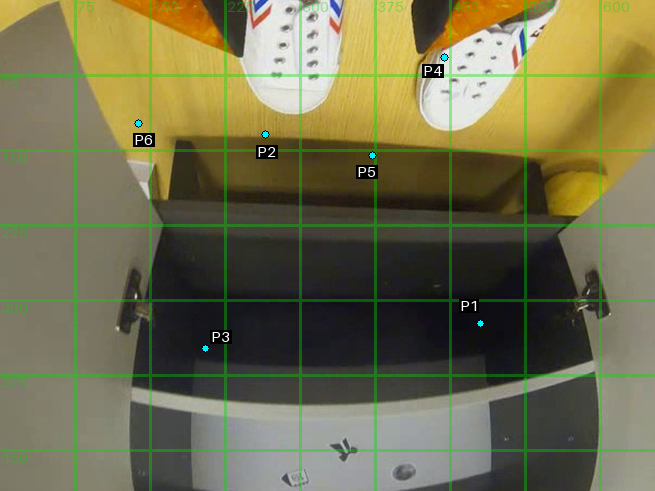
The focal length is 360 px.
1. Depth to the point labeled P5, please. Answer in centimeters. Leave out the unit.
38
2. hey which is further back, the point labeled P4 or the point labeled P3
point labeled P3
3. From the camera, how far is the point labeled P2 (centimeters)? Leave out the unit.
35
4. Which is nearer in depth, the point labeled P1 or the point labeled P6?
point labeled P6
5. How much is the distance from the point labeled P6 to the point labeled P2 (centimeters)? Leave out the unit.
15
